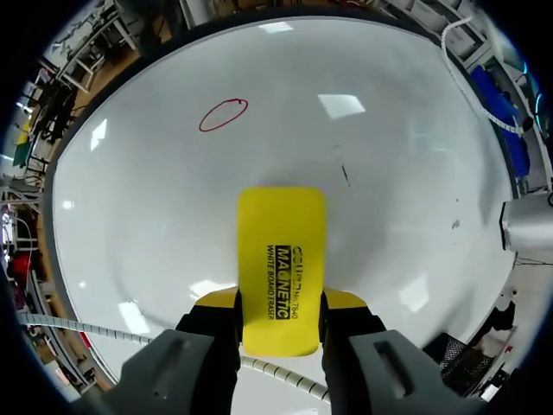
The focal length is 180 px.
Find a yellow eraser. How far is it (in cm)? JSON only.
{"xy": [281, 220], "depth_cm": 9.4}
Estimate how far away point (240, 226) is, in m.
0.09
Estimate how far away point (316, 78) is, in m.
0.13
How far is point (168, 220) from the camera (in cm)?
12.5
